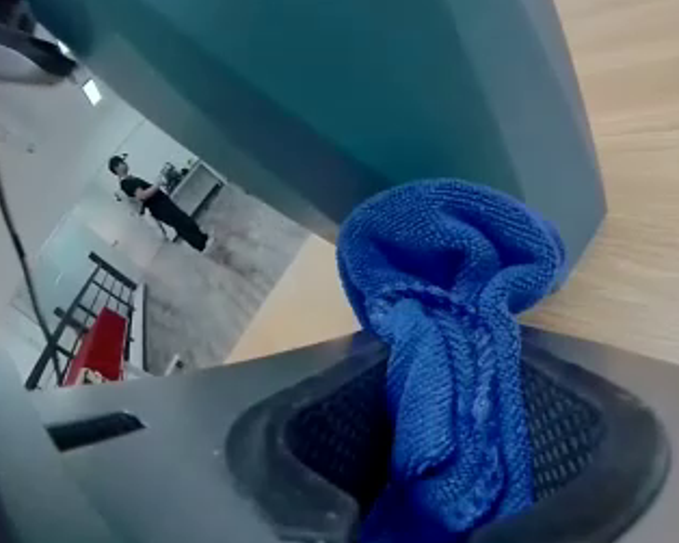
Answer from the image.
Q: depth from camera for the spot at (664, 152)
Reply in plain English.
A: Along the camera's viewing axis, the spot at (664, 152) is 137 mm out.
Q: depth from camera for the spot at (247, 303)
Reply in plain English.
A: Along the camera's viewing axis, the spot at (247, 303) is 2727 mm out.
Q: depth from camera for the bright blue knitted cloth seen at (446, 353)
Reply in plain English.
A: Along the camera's viewing axis, the bright blue knitted cloth seen at (446, 353) is 83 mm out.
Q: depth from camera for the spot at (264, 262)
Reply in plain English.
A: Along the camera's viewing axis, the spot at (264, 262) is 2903 mm out.
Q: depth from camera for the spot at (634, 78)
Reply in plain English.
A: Along the camera's viewing axis, the spot at (634, 78) is 170 mm out.
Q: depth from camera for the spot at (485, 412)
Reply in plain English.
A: Along the camera's viewing axis, the spot at (485, 412) is 75 mm out.
